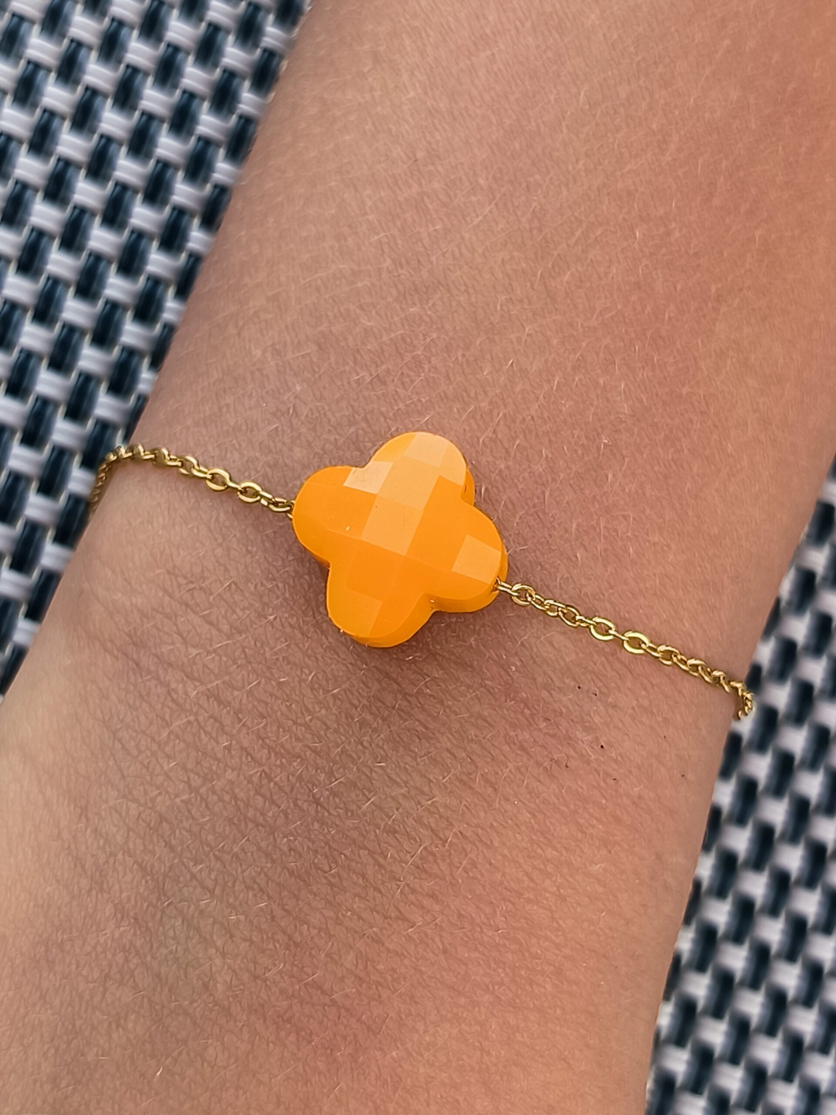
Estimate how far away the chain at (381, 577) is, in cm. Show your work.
Opposite edges: (100, 465), (753, 705)
Actual size ≈ 6.3 cm
Size in the image = √((753 − 100)² + (705 − 465)²) = 696 px
Focal length ≈ 770 px
Distance = focal length × actual size ÷ size in the image = 770 × 6.3 ÷ 696 = 7.0 cm
